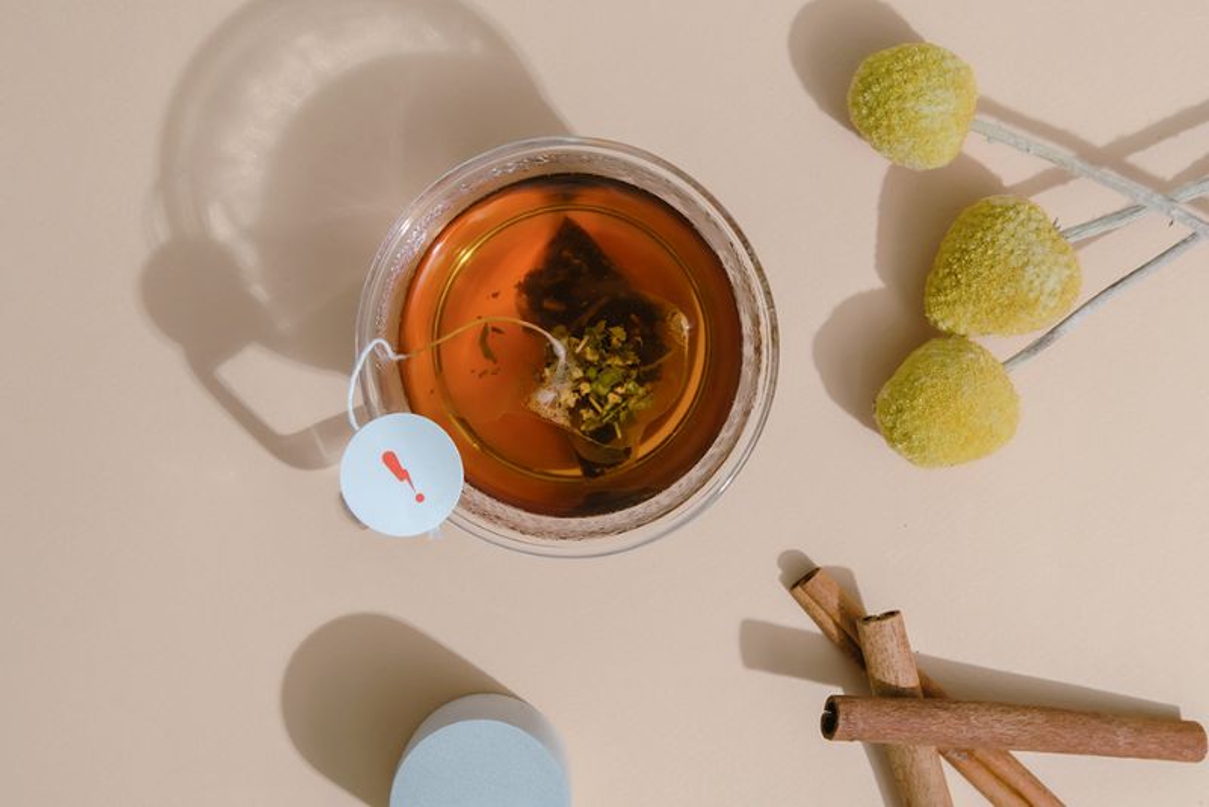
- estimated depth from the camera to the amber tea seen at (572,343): 34.8 centimeters
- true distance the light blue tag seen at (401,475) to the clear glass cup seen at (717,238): 9.3 centimeters
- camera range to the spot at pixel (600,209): 35.4 centimeters
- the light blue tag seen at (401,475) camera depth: 31.7 centimeters
